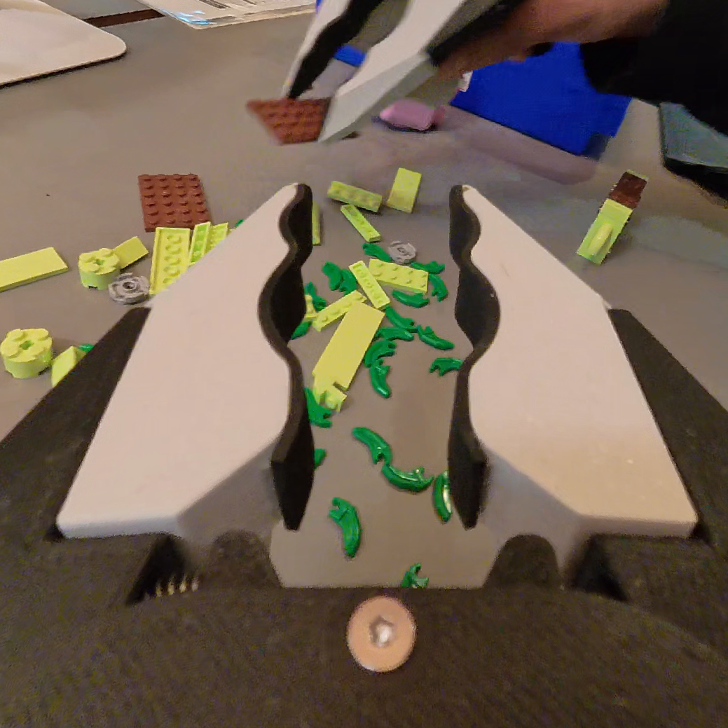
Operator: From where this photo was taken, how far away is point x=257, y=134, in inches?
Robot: 14.3
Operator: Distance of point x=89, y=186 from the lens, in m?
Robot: 0.295
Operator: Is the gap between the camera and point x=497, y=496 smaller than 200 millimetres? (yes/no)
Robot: yes
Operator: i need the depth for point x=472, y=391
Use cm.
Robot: 8.1
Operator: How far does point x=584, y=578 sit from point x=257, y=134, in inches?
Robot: 14.1
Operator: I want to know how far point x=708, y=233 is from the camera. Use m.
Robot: 0.398
